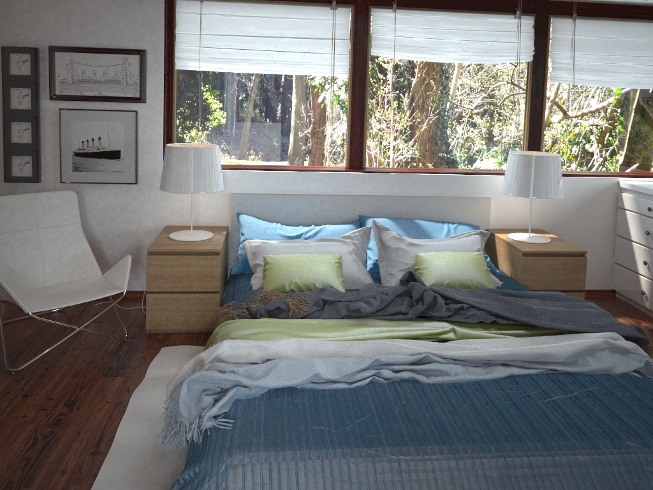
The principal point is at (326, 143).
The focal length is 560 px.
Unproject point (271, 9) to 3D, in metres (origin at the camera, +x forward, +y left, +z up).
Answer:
(3.94, 0.39, 0.95)

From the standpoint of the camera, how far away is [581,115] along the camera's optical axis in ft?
14.0

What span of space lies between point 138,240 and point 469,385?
252 cm

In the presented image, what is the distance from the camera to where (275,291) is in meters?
3.03

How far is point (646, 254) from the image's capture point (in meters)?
3.85

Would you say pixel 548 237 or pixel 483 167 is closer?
pixel 548 237

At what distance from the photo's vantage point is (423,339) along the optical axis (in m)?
2.53

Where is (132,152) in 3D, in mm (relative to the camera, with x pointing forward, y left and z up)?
(3776, 1313, -55)

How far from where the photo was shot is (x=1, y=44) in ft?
12.0

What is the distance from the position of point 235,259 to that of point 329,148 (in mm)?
1038

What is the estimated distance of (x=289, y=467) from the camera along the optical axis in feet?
5.59

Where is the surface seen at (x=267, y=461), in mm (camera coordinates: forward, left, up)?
(1714, 182, -978)

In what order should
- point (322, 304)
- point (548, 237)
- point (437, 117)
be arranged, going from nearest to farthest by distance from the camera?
point (322, 304), point (548, 237), point (437, 117)

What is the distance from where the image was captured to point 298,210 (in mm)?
3919

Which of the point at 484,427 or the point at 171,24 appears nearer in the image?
the point at 484,427

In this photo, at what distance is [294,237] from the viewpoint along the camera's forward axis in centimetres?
363

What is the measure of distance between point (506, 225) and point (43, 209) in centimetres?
315

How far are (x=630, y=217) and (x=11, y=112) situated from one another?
171 inches

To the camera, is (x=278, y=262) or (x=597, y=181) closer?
(x=278, y=262)

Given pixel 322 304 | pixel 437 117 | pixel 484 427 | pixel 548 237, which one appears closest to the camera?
pixel 484 427

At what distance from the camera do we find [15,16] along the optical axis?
12.0 feet

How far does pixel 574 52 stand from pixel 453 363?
9.03 feet

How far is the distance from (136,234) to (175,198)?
37 cm
